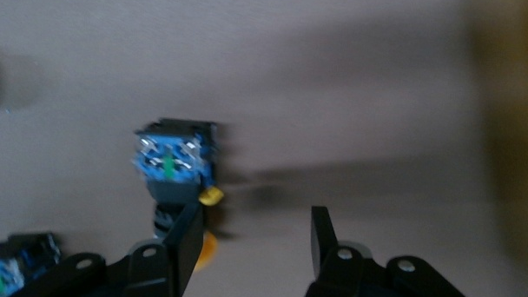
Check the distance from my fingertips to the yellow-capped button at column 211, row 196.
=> Approx. 0.029 metres.
